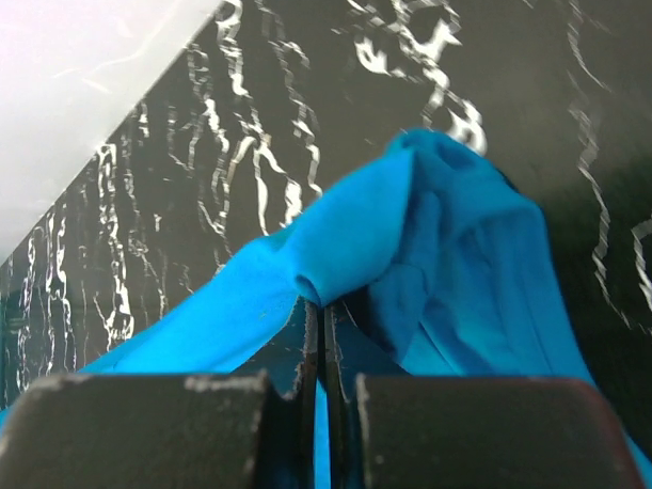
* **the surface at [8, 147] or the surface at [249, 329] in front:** the surface at [249, 329]
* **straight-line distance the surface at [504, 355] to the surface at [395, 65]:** 149 millimeters
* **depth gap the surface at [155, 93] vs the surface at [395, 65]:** 167 millimeters
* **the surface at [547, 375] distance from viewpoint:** 147 millimeters
